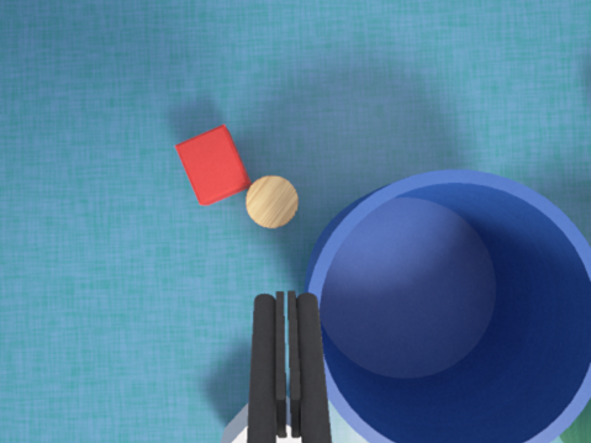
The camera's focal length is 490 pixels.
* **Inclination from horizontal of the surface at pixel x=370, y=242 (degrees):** 0
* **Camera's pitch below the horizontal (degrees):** 89
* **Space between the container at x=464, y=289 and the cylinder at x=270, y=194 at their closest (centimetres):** 1.5
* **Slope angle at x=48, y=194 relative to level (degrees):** 0
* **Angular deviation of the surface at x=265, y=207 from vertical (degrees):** 90
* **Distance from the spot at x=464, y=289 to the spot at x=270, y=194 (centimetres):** 11.3
